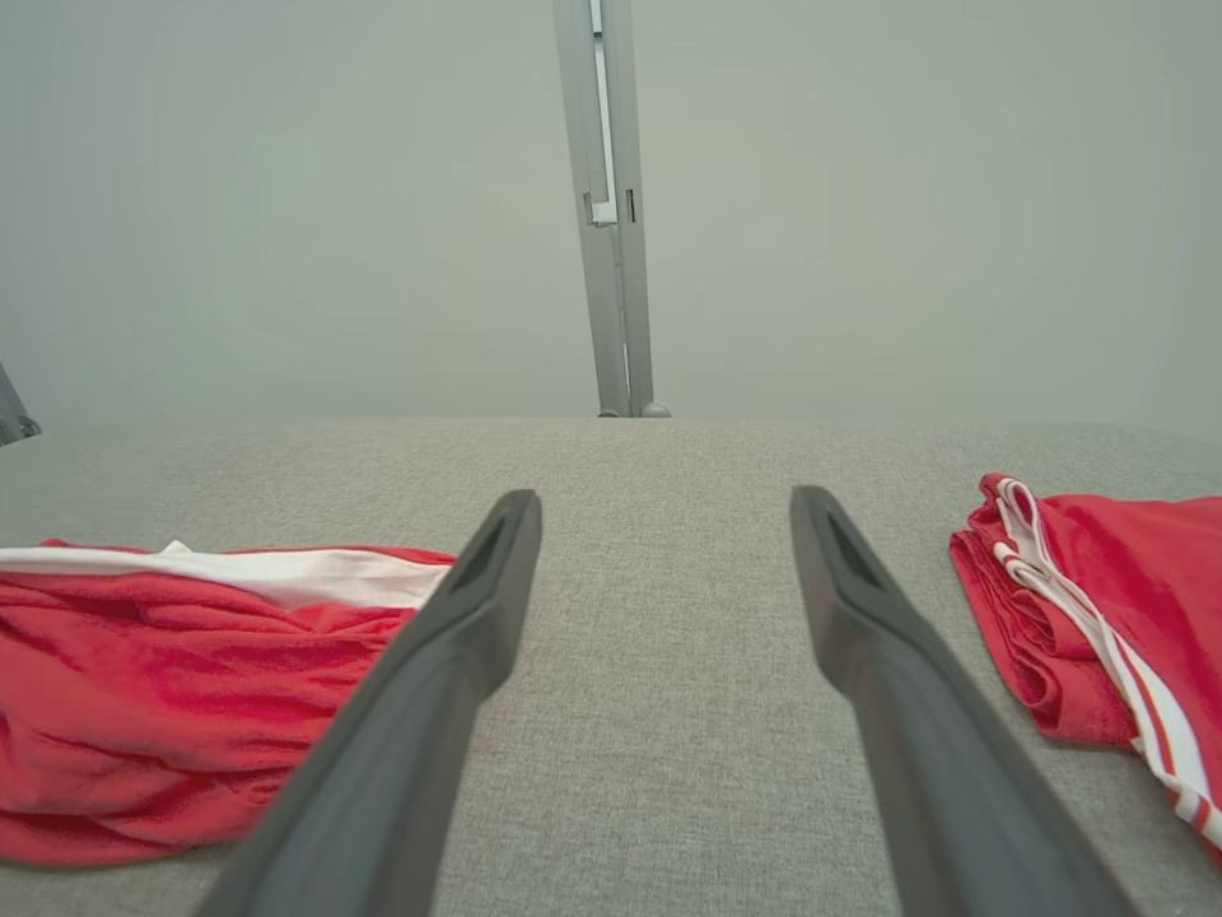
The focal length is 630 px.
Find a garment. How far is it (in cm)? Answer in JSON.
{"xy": [91, 692], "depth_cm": 20.2}
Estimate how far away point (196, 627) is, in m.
0.237
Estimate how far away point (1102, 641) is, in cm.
23.4
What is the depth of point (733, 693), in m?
0.246
